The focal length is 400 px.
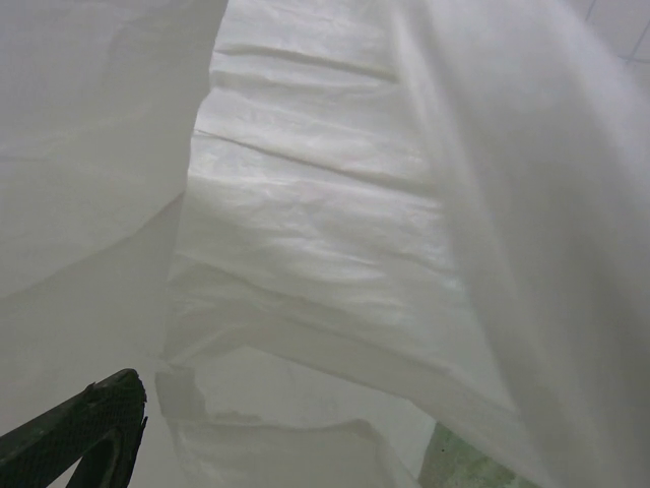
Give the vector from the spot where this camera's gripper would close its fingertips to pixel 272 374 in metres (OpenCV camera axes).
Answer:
(-0.041, 0.056, 0.183)

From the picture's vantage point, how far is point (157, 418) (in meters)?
0.243

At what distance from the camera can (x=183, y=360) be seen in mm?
277

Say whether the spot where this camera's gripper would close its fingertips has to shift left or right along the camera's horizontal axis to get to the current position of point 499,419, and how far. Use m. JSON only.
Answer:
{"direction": "right", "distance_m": 0.109}

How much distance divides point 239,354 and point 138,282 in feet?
0.375

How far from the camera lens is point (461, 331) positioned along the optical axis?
278mm

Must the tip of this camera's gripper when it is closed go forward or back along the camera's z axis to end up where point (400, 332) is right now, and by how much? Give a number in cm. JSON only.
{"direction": "forward", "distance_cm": 18.3}

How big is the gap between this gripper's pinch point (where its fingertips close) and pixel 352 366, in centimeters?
19.4

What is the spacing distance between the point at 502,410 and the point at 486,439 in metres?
0.021

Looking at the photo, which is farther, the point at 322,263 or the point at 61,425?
the point at 322,263

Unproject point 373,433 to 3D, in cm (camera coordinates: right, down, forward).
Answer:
(2.9, 12.1, 25.4)

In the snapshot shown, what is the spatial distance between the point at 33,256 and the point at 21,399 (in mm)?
144

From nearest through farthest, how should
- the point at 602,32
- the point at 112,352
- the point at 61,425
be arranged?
the point at 61,425
the point at 112,352
the point at 602,32

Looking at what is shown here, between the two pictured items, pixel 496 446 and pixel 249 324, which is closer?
pixel 496 446

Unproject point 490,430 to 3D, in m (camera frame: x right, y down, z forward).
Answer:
(0.104, 0.120, 0.255)

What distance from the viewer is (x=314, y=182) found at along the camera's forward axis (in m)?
0.325

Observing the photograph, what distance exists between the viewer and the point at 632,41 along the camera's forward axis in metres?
0.446

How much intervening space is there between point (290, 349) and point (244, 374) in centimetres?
3.7

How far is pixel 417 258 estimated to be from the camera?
0.299m

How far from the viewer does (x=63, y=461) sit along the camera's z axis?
68mm

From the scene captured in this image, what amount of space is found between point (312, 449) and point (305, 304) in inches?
3.79

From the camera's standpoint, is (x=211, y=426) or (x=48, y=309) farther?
(x=48, y=309)

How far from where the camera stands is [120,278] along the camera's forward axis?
33.1 centimetres

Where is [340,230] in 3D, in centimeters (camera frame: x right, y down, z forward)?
(0.9, -1.1, 31.1)

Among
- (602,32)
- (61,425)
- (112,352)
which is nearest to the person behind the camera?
(61,425)

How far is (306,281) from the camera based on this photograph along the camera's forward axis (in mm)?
296

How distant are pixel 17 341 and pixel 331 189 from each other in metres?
0.249
